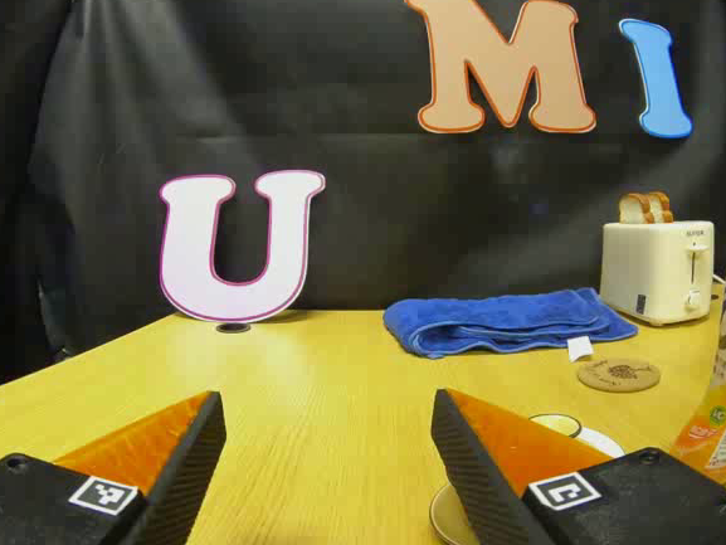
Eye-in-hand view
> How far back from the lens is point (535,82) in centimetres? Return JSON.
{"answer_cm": 60.5}
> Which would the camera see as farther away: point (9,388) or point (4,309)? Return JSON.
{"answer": "point (4,309)"}
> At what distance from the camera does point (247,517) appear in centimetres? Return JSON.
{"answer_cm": 17.9}
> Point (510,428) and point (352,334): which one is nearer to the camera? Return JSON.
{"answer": "point (510,428)"}
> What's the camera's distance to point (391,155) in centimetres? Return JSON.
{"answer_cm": 64.7}
